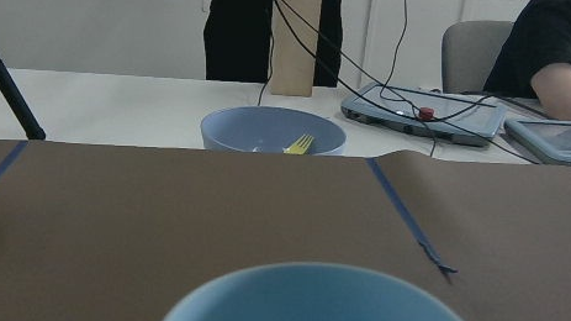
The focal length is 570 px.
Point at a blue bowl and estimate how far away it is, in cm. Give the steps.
Location: (242, 127)
Opposite edges: (201, 127), (343, 131)
Span in the image = √((343 - 201)² + (131 - 127)²) = 142 px
True span ≈ 19.3 cm
Distance = focal length · true span / span in the image = 570 · 19.3 / 142 = 77.5 cm
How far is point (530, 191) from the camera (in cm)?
62.6
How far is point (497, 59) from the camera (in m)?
1.542
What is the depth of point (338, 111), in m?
1.161
